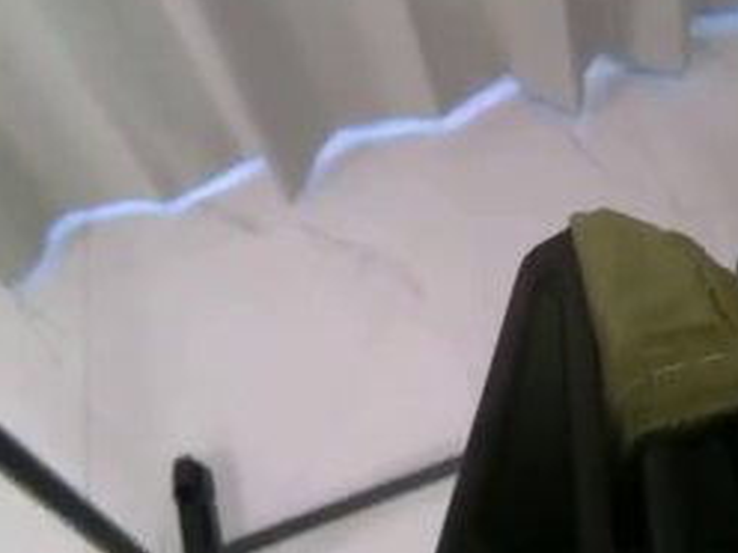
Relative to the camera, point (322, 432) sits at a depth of 117 cm.
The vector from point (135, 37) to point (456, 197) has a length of 47 cm.
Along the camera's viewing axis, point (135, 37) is 128 cm out.
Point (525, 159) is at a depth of 137 cm.
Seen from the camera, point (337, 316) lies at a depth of 128 cm.
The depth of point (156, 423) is 125 cm.
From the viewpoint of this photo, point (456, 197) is 136 cm away.
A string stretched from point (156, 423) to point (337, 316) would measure 26 cm.
